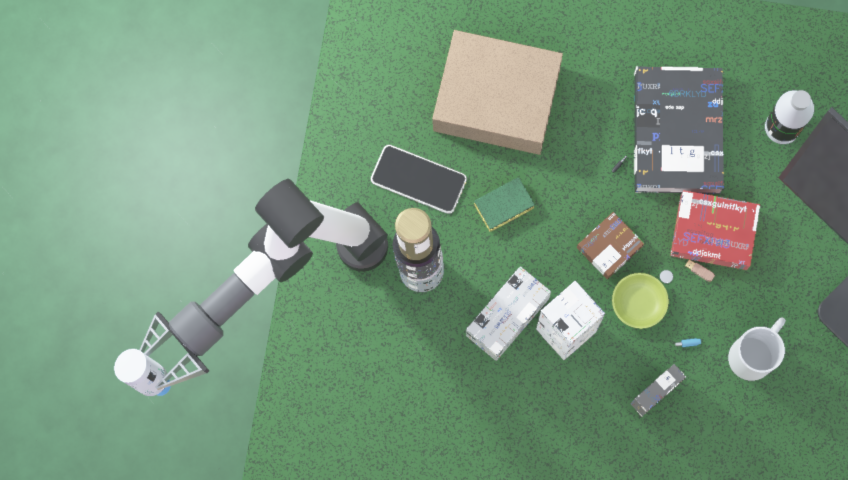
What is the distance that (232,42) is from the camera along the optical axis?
11.379 feet

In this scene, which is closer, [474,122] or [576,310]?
[576,310]

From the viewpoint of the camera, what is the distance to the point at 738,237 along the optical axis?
8.857 feet

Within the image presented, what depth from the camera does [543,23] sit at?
282.7 cm

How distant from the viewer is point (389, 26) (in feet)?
9.295

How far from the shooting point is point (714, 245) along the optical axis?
8.851 feet

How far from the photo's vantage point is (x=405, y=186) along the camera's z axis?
2.762m

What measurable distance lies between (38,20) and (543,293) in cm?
143.5

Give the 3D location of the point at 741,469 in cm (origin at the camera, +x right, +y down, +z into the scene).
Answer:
(51.9, 37.5, 265.4)

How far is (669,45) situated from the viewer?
2.812 metres

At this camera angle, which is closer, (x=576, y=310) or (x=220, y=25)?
(x=576, y=310)

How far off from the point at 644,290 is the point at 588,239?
0.127 meters

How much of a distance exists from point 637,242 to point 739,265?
0.568 feet

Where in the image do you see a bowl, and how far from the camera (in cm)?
[640, 300], 271.4 cm

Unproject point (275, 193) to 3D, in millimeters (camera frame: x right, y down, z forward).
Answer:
(-202, -63, 2214)

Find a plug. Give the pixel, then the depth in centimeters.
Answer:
(700,271), 271.6 centimeters

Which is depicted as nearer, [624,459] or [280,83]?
[624,459]

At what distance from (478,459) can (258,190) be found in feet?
3.173

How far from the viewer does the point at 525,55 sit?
2.737 m
